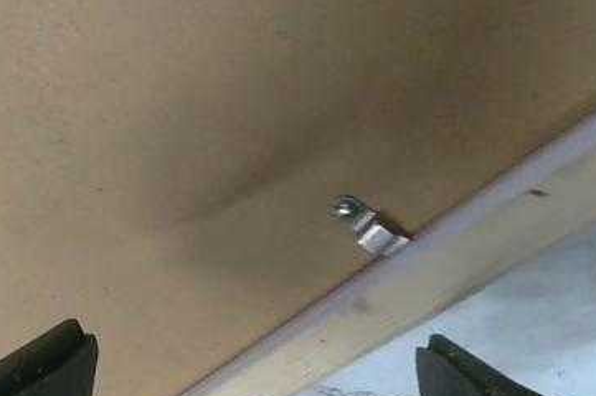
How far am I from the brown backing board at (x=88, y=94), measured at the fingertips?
7.4cm.
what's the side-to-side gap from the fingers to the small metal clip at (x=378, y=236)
Probably 3.1cm right.
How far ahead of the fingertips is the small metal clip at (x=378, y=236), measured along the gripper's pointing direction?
About 2.7cm.
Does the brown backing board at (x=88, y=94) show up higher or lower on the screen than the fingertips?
In the 2D image, the brown backing board at (x=88, y=94) appears higher than the fingertips.
